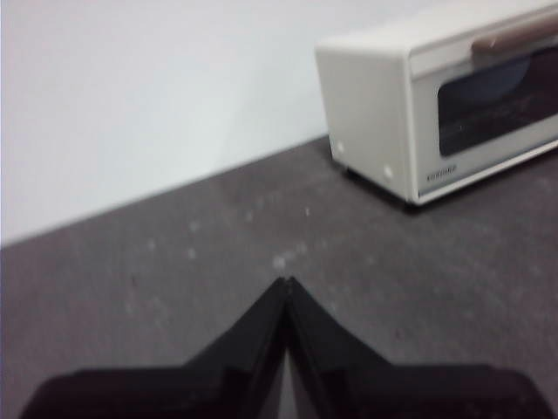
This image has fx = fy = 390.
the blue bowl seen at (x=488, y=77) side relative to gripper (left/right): Right.
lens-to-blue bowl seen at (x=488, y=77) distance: 422 mm.
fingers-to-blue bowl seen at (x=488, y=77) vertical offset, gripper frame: 56 mm up.
